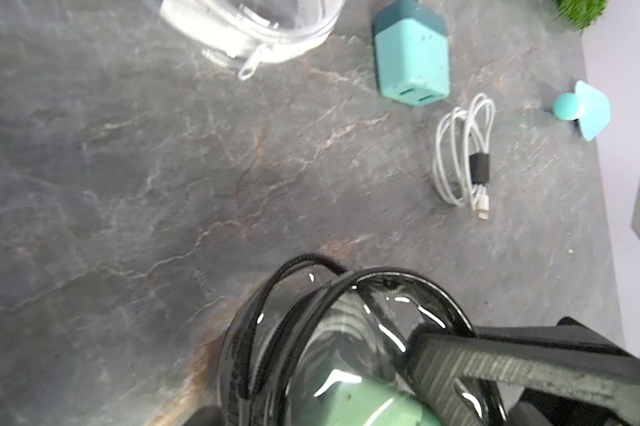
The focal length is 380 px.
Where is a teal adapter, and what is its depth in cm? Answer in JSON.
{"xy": [410, 28], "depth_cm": 20.2}
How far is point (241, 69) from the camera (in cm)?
15.4
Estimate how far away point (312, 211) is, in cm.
17.7
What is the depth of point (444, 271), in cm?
24.8
